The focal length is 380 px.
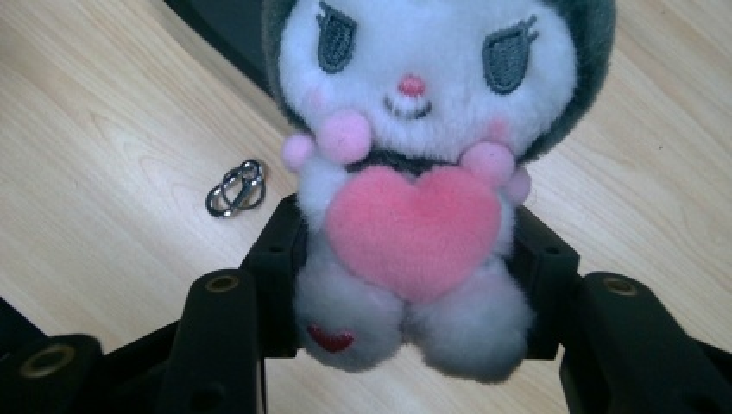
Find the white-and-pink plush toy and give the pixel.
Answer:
(415, 192)

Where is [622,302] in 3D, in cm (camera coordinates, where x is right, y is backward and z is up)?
(4.5, -6.5, -1.7)

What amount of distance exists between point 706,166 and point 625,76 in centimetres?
8.7

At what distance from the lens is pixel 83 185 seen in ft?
0.86

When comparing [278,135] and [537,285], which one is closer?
[537,285]

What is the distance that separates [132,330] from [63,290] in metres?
0.06

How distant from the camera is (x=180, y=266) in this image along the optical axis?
0.26 m

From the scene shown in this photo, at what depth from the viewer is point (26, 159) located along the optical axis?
262 mm

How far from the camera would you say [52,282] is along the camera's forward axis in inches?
10.32

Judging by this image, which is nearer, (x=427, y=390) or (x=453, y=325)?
(x=453, y=325)

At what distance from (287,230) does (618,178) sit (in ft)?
0.88

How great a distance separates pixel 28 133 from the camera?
262mm

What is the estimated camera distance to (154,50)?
0.859 feet

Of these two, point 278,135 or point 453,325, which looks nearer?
point 453,325

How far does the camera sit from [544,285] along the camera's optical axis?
76 mm

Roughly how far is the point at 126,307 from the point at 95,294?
0.95 inches

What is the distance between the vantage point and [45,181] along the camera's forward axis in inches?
10.31

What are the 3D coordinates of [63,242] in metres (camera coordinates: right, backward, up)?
(-0.213, -0.262, -0.025)
